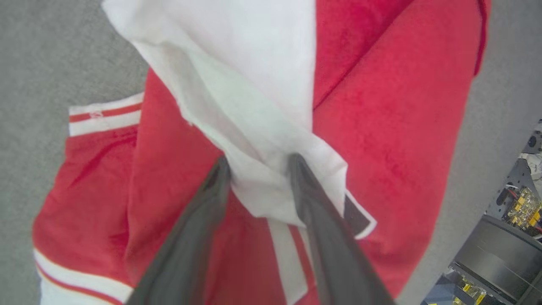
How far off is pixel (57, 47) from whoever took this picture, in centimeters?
around 11.5 centimeters

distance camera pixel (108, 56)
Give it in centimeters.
around 11.8 centimeters

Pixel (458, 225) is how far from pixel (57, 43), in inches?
around 12.9 inches

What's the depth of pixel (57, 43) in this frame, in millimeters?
around 115 millimeters

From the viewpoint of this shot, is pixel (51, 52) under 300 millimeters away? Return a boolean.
true

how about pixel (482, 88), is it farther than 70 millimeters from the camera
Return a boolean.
true

